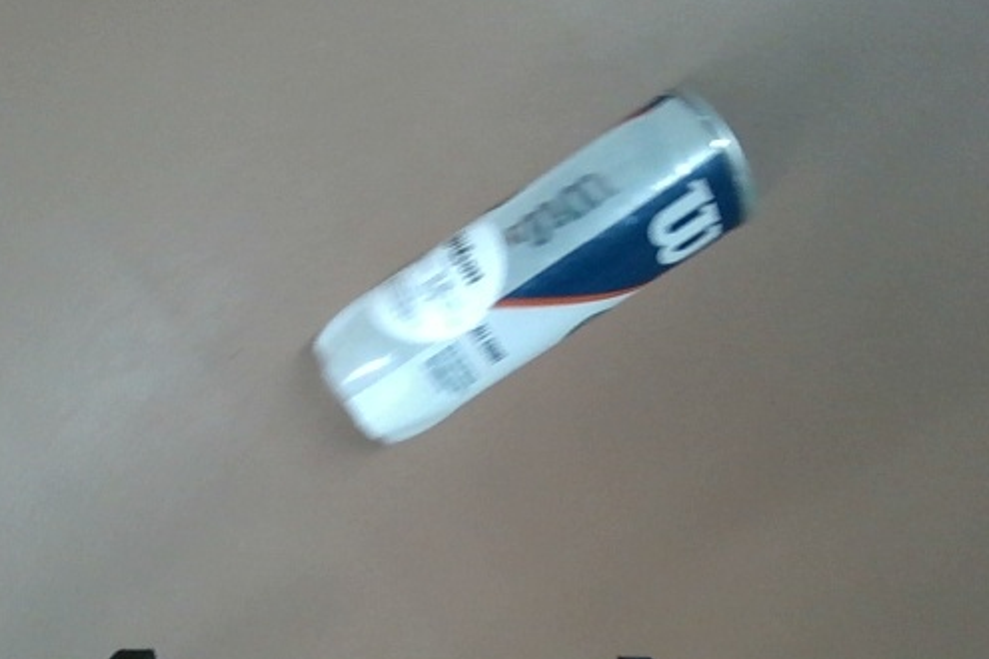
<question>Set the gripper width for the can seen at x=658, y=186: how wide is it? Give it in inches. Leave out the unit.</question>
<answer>2.7</answer>
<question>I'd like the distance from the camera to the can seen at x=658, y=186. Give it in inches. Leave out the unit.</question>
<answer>13.6</answer>
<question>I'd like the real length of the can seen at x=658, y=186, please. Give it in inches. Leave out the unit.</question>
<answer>8.5</answer>
